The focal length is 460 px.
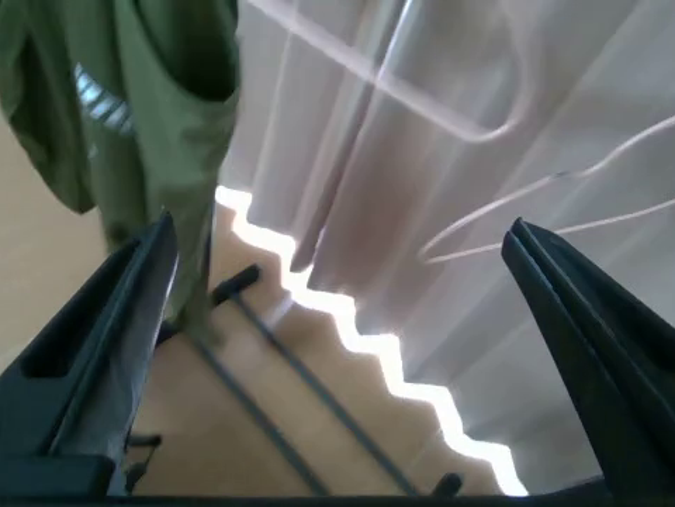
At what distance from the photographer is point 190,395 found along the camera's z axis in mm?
1014

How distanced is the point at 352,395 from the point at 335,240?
1.233 ft

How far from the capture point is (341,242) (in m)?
1.11

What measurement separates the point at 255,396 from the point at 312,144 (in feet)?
1.92

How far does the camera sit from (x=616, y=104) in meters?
0.62

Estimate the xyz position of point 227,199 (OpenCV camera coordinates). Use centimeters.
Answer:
(-32.4, -15.9, 132.0)

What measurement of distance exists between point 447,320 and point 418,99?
524mm

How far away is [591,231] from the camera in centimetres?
74.1

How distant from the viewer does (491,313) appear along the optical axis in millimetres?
970

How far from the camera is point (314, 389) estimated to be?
108.7 centimetres

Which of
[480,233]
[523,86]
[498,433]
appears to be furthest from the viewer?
[498,433]

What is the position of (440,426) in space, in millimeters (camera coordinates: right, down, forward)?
(248, 415, 1112)

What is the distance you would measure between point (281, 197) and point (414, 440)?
661mm

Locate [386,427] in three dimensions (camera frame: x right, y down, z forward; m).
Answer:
(0.113, 0.408, 1.078)

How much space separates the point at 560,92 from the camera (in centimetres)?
64.2

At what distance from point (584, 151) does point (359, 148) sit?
38.6 centimetres

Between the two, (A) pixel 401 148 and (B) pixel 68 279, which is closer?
(A) pixel 401 148

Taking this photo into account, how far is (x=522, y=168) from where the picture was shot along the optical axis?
74.4 cm

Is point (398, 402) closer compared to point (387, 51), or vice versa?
point (387, 51)

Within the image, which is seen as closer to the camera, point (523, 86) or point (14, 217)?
point (523, 86)

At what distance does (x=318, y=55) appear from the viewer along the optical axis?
82.1cm

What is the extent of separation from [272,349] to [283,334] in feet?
0.17

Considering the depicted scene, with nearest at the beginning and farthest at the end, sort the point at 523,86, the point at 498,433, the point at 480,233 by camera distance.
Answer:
the point at 523,86, the point at 480,233, the point at 498,433
